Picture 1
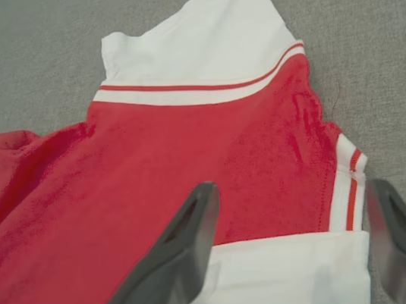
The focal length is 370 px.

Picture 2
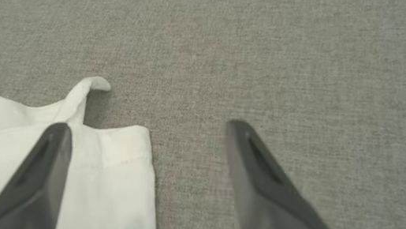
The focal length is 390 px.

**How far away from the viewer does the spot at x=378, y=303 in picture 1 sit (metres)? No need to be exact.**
About 0.17m.

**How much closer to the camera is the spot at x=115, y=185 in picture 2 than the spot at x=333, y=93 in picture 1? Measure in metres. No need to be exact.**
0.06m.

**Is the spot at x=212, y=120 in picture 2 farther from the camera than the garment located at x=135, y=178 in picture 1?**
No.

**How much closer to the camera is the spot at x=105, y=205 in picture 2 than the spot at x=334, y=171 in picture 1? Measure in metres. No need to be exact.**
0.04m.

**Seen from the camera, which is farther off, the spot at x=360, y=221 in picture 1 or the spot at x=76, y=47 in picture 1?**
The spot at x=76, y=47 in picture 1.

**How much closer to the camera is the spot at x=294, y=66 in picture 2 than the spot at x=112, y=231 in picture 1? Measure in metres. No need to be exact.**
0.05m.

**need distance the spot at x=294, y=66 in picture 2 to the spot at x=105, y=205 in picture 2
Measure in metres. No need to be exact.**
About 0.11m.

